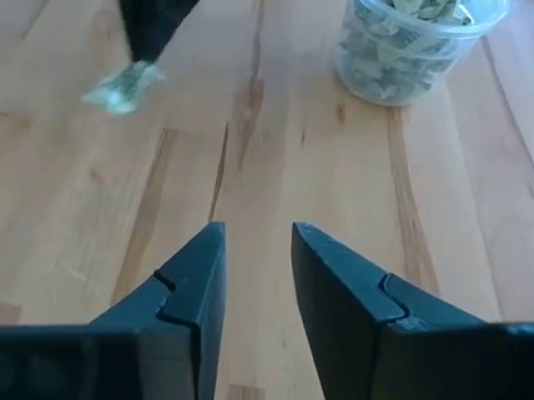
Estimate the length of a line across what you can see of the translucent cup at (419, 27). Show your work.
Real span ≈ 8.6 cm
Edges: (345, 15), (477, 38)
Span in pixels = √((477 − 345)² + (38 − 15)²) = 134 px
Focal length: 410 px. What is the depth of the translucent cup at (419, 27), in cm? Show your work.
Distance = focal length × real span ÷ span in pixels = 410 × 8.6 ÷ 134 = 26.3 cm
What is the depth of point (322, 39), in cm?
35.9
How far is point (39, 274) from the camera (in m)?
0.22
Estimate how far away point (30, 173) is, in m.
0.26
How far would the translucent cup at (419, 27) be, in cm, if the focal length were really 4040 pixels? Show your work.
Distance = focal length × real span ÷ span in pixels = 4040 × 8.6 ÷ 134 = 259.3 cm
